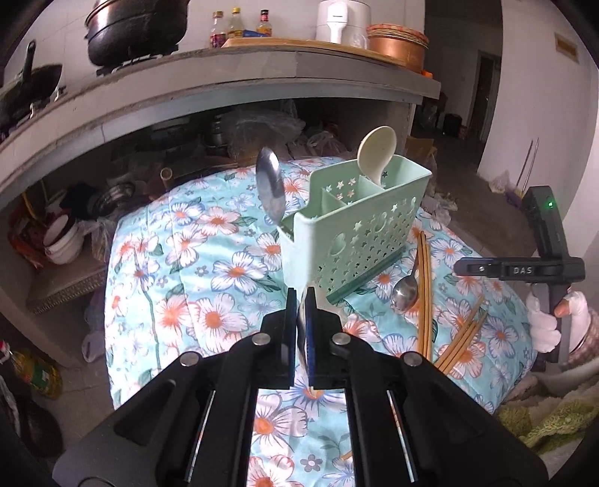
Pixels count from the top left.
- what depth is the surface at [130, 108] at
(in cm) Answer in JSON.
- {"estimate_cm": 24.5}
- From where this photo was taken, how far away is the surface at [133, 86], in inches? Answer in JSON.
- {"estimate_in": 8.9}
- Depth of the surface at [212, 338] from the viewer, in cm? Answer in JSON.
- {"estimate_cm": 20.7}
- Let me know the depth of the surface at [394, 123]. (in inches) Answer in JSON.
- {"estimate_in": 25.8}
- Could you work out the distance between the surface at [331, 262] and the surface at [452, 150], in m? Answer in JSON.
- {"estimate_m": 3.517}
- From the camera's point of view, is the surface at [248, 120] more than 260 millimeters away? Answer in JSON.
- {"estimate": true}
